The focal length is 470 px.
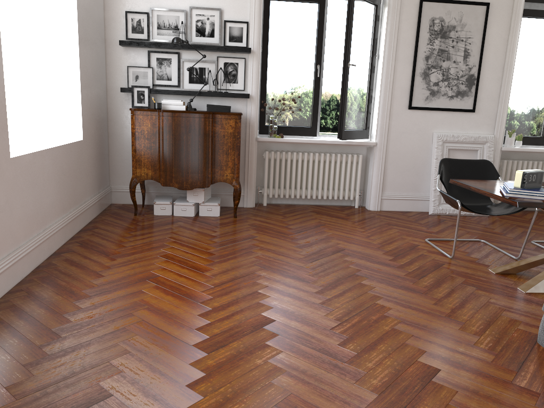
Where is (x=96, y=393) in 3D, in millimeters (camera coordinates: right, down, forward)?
(-795, 813, 2138)

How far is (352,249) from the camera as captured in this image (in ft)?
14.7

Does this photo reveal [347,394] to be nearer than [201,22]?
Yes

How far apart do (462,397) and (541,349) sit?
83cm

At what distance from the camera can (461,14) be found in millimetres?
5806

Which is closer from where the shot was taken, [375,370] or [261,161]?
[375,370]

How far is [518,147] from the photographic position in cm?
636

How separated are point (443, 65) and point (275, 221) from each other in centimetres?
293

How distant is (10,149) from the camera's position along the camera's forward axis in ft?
12.1

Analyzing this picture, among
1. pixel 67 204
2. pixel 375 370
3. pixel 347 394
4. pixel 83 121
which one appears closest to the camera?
pixel 347 394

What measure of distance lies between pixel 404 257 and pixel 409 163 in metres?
2.24

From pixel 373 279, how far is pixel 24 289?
255 centimetres

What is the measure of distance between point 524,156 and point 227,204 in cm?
428

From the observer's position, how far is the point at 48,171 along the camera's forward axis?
12.7ft

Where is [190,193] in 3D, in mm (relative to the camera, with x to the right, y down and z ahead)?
(-942, -246, 5476)

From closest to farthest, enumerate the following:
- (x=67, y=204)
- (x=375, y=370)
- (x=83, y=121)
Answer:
(x=375, y=370), (x=67, y=204), (x=83, y=121)

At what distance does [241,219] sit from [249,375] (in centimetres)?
322

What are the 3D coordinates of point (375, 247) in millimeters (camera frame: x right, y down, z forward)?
(1012, 323, 4613)

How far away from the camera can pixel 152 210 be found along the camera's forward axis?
573cm

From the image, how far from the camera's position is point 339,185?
6.43 m

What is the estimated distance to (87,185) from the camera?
16.4 ft

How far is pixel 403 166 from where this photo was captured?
6201 mm

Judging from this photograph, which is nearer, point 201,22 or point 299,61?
point 201,22
